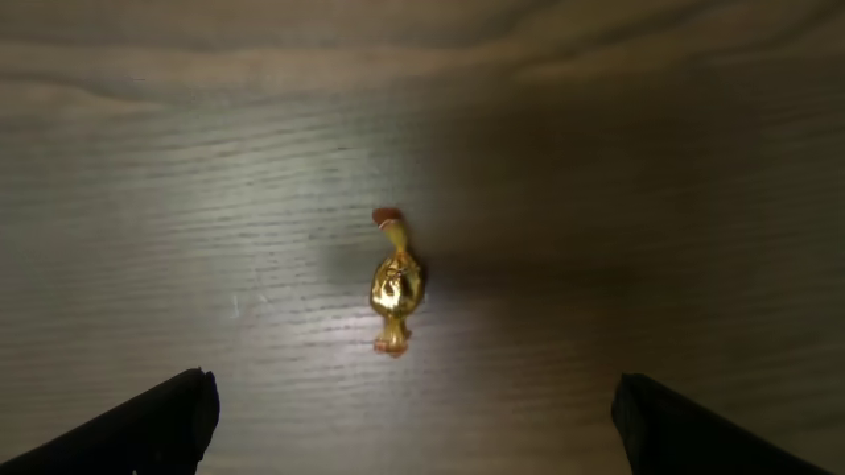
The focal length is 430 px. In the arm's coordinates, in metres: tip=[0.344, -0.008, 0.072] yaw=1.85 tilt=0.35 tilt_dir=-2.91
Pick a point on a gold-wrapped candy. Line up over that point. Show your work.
Gold-wrapped candy: at (398, 289)
Spot straight below the gripper: (419, 290)
Gap right in the image ≈ -0.009 m
Gap up in the image ≈ 0.002 m
Image right, in the arm's axes = (cos(yaw), sin(yaw)) = (cos(1.85), sin(1.85)) = (-0.276, 0.961)
Image up, in the arm's axes = (-sin(yaw), cos(yaw)) = (-0.961, -0.276)
Move = gap right × image right + gap up × image up = -0.009 × (-0.276, 0.961) + 0.002 × (-0.961, -0.276) = (0.001, -0.009) m
New position = tip + move = (0.344, -0.008) + (0.001, -0.009) = (0.345, -0.017) m
Length of the move = √(0.001² + (-0.009)²) = 0.009 m
Lined up already (within 0.02 m)? 0.009 < 0.02, so yes
